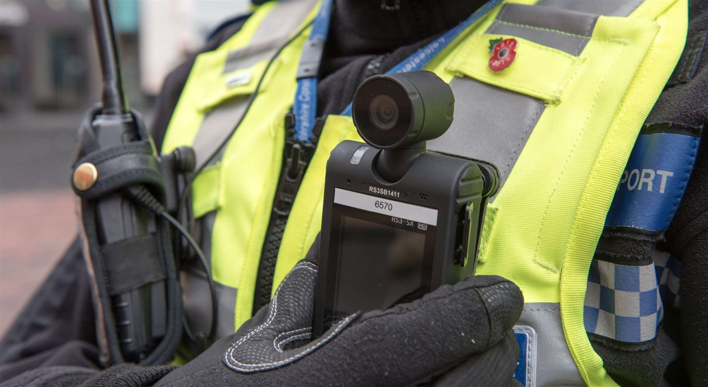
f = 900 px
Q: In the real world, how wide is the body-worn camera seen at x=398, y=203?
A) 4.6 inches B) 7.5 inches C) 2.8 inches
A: C
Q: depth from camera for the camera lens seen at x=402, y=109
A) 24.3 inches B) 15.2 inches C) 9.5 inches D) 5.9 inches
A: B
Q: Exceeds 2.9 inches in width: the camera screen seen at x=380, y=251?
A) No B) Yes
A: A
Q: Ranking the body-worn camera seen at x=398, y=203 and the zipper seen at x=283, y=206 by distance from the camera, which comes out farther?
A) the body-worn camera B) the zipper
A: B
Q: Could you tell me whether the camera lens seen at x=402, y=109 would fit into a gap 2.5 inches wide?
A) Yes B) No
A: A
